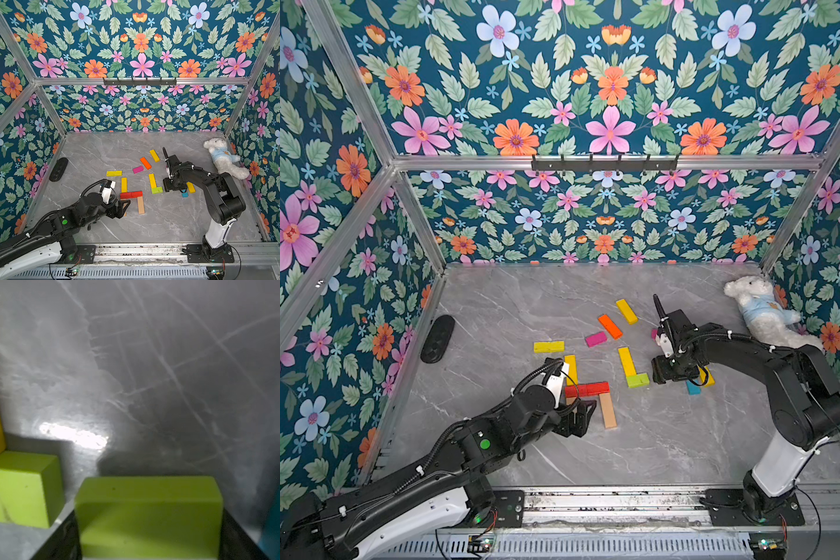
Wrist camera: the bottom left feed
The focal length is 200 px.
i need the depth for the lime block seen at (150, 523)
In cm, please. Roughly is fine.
8cm.
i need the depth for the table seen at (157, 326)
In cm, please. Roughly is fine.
8cm.
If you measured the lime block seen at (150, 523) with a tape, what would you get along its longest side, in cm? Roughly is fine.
6cm.
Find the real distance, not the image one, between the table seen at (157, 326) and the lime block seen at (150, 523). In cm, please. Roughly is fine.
7cm.
